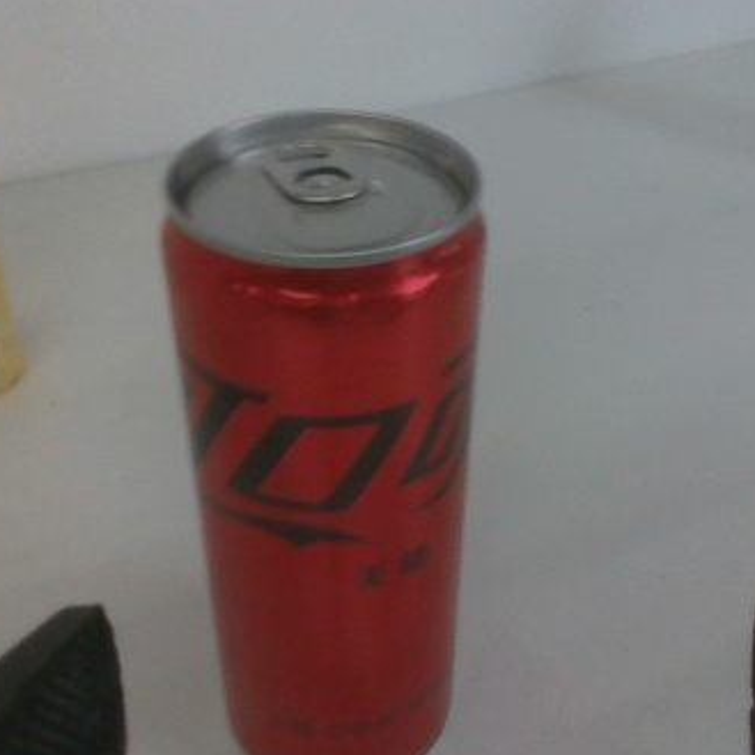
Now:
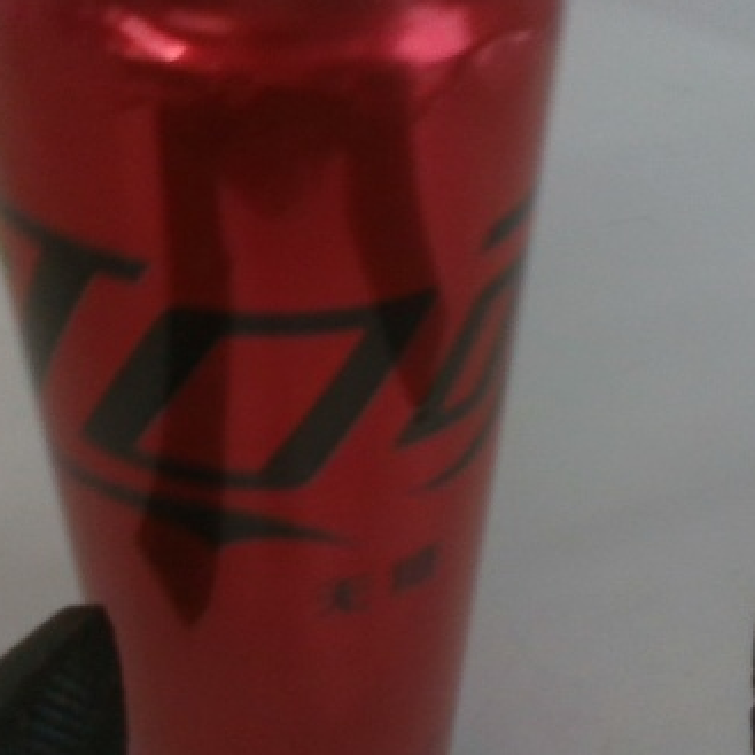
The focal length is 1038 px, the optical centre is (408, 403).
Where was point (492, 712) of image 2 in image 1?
[490, 676]
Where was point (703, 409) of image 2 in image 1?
[655, 455]
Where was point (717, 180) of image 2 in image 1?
[679, 266]
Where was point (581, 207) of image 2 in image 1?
[566, 294]
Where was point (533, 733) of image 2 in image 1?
[519, 689]
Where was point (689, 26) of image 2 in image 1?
[664, 127]
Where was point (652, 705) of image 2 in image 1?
[605, 669]
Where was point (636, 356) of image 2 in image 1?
[605, 416]
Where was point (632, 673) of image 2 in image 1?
[591, 648]
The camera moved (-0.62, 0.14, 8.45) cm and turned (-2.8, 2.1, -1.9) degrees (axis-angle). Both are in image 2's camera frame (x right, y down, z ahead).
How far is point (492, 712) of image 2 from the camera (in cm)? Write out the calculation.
Match in image 1: (490, 676)
Lens distortion: small
With the camera's turn undone = (490, 676) rotated by (2.8, -2.1, 1.9) degrees = (443, 624)
Parallax in y = 624 - 712 = -88 px
Pixels from centre = 624 - 403 = 221 px
Depth = (focal length * move down - pixels from centre * move ahead) / parallax = (1038 * 0.14 - 221 * 8.45) / (-88) = (145.32 - 1867.45) / (-88) = -1722.13 / (-88) = 19.6 cm
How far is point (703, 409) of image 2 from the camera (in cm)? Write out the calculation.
Match in image 1: (655, 455)
Lens distortion: small
With the camera's turn undone = (655, 455) rotated by (2.8, -2.1, 1.9) degrees = (614, 411)
Parallax in x = 614 - 703 = -89 px
Pixels from centre = 614 - 408 = 206 px
Depth = (focal length * move right - pixels from centre * move ahead) / parallax = (1038 * (-0.62) - 206 * 8.45) / (-89) = (-643.56 - 1740.7) / (-89) = -2384.26 / (-89) = 26.8 cm
